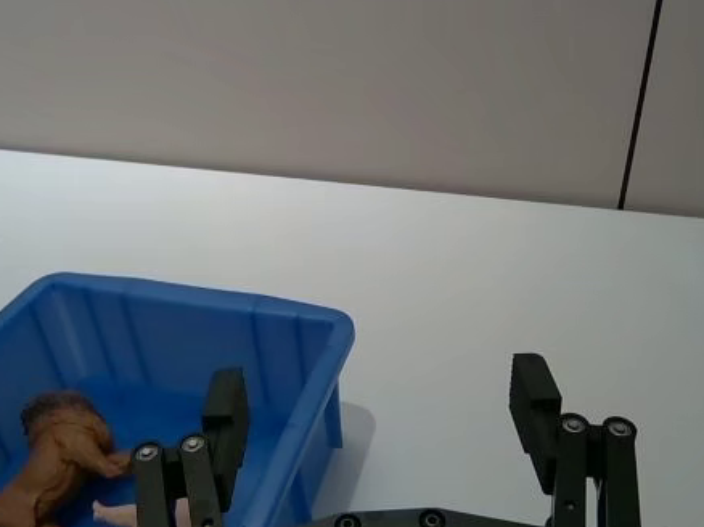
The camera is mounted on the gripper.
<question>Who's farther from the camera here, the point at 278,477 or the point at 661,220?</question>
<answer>The point at 661,220.</answer>
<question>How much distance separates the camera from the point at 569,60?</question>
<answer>18.0 inches.</answer>
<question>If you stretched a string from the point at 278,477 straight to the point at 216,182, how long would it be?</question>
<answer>14.9 inches.</answer>
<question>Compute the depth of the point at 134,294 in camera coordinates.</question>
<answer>13.0 inches.</answer>
